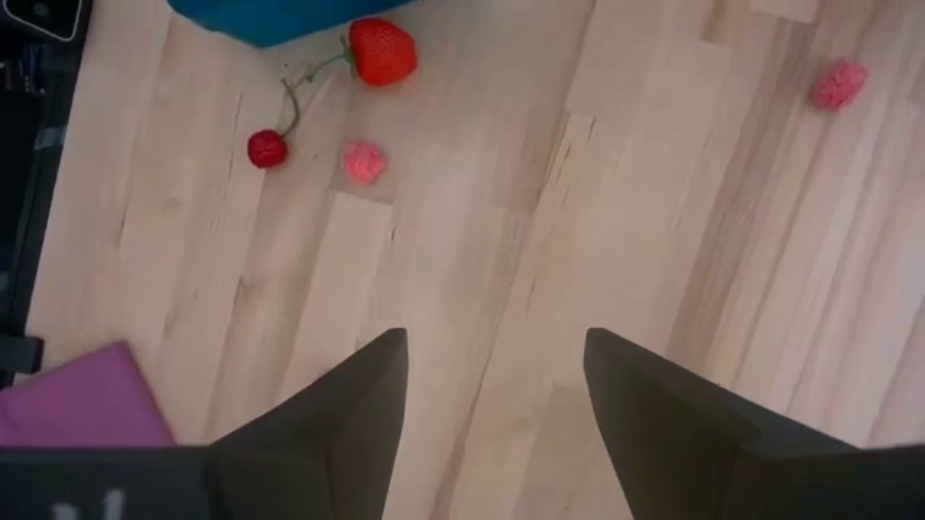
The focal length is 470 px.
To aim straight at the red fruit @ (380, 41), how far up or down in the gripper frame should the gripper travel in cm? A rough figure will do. 8 up
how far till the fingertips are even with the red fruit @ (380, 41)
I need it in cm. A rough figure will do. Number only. 21
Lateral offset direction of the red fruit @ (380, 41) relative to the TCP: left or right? left
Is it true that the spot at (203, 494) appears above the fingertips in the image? no
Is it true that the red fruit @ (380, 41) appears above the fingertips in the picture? yes
